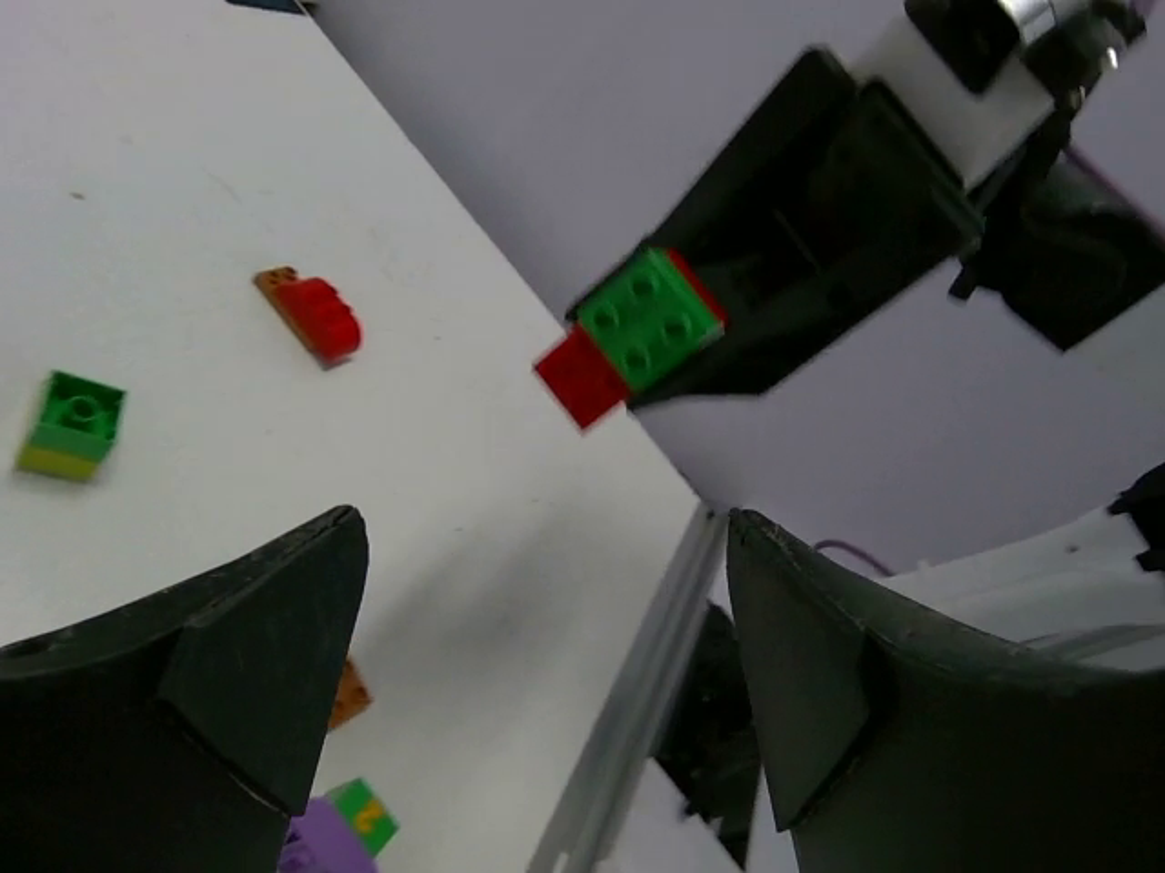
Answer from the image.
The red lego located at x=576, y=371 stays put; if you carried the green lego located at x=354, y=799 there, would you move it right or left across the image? Right
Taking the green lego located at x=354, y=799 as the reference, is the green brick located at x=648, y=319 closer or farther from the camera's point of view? Closer
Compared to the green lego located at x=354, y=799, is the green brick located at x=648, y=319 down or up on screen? Up
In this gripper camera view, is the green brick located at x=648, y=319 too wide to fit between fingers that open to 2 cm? Yes
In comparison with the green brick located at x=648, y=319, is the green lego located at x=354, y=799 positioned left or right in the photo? Left
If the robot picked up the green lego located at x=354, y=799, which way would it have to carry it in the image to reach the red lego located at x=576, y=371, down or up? Up
